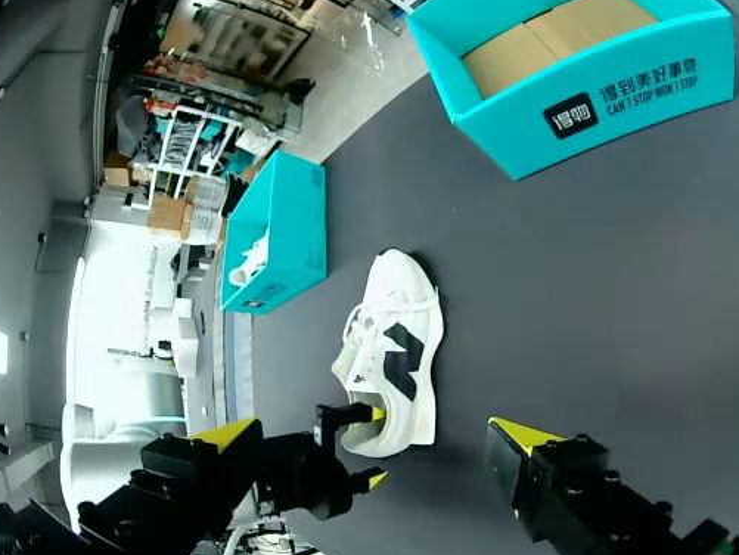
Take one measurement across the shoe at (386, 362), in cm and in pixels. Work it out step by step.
True size ≈ 28.0 cm
Opposite edges: (379, 456), (396, 250)
Size in pixels = √((396 - 379)² + (456 - 250)²) = 207 px
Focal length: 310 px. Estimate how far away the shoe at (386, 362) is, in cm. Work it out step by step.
Distance from the camera = focal length · true size / size in pixels = 310 · 28.0 / 207 = 41.9 cm
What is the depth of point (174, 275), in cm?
392.5
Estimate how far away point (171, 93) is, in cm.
201.3
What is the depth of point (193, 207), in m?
2.44
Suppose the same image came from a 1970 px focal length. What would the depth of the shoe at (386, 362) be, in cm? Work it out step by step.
Distance from the camera = focal length · true size / size in pixels = 1970 · 28.0 / 207 = 266.5 cm
